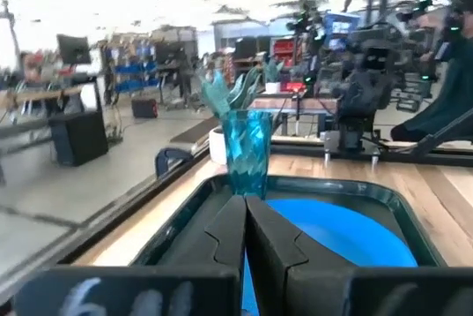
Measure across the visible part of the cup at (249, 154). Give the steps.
Physical size ≈ 7.3 cm
Opposite edges: (226, 154), (269, 154)
Size in pixels = 269 − 226 = 43 px
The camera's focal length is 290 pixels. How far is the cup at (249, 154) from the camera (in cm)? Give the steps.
Depth = focal length × physical size / size in pixels = 290 × 7.3 / 43 = 49.2 cm
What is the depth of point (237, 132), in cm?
47.5
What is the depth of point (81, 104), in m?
4.047
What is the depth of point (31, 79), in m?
3.695
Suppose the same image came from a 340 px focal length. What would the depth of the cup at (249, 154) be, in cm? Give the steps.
Depth = focal length × physical size / size in pixels = 340 × 7.3 / 43 = 57.7 cm
